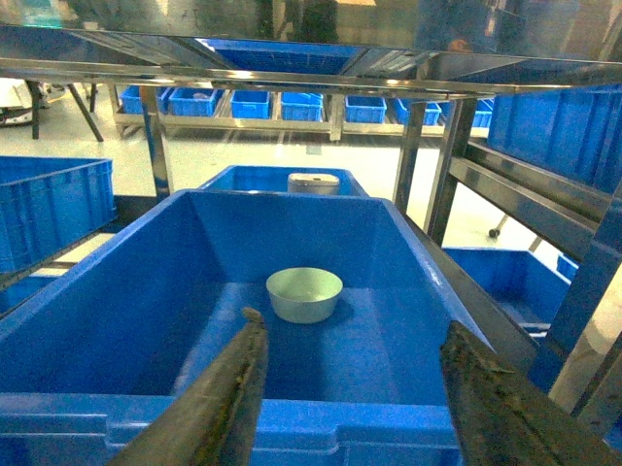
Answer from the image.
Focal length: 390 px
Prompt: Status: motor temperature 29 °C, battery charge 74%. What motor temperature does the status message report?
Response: The reported motor temperature is 29 °C.

Prompt: I want to know how far the bowl at pixel (303, 293) is from the camera. (in cm) Just the number.
Response: 65.2

Prompt: The point at (224, 310) — depth? (in cm) Just the number.
Response: 61.2

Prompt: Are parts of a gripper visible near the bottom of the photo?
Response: Yes, they are.

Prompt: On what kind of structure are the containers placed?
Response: Metal shelving or racks

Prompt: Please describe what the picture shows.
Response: The picture shows a pale green, bowl-shaped object inside an open blue bin, with metal racks and other blue containers around it and two blurred gripper fingers in the foreground.

